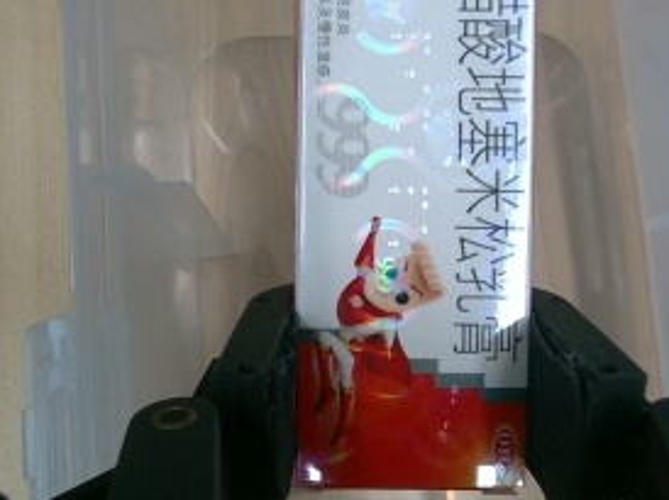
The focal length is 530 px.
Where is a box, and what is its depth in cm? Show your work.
Location: (413, 154)
Edge pixels: (299, 242), (529, 245)
Apparent size = √((529 - 299)² + (245 - 242)²) = 230 px
Actual size ≈ 3.7 cm
Distance = focal length · actual size / apparent size = 530 · 3.7 / 230 = 8.5 cm
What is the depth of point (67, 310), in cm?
20.9
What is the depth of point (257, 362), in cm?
7.2
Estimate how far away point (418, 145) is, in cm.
8.5
